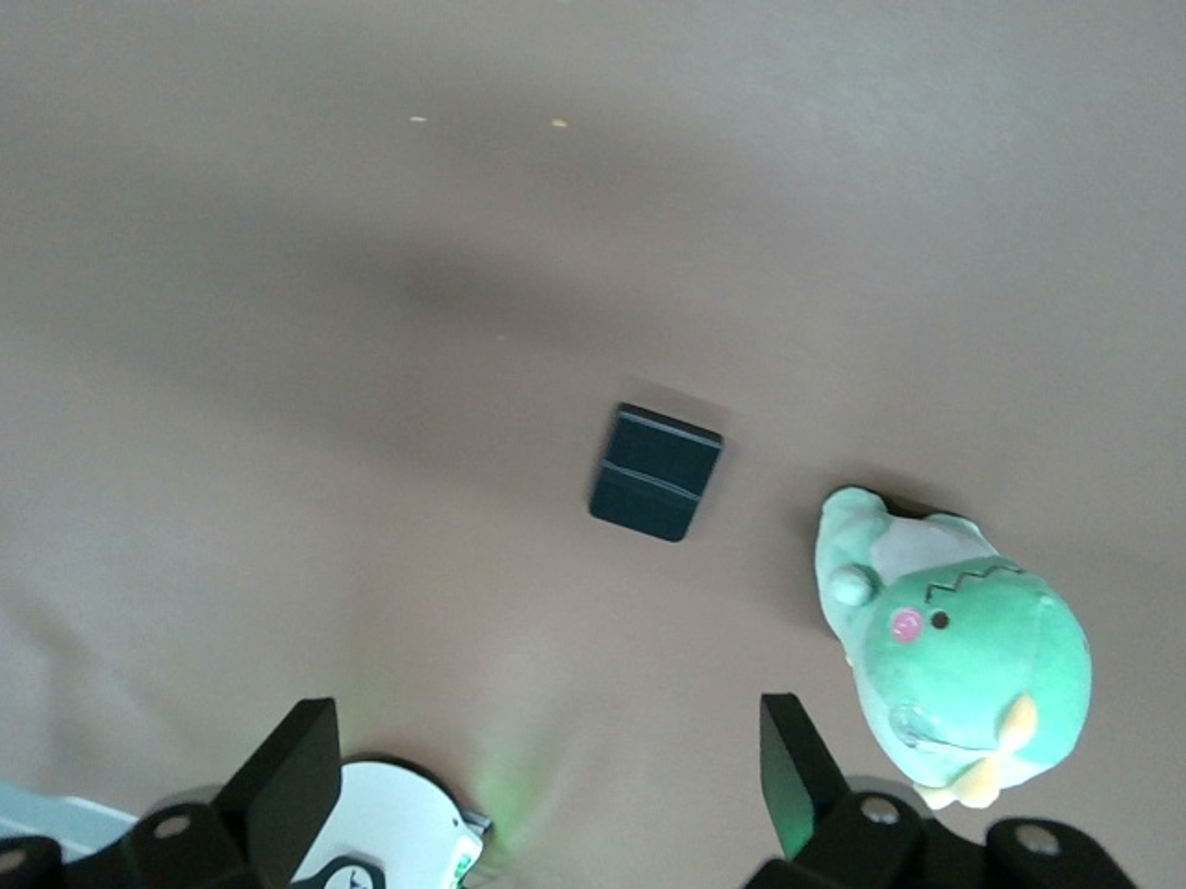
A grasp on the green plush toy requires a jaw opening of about 10.1 cm.
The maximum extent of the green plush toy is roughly 18.5 cm.
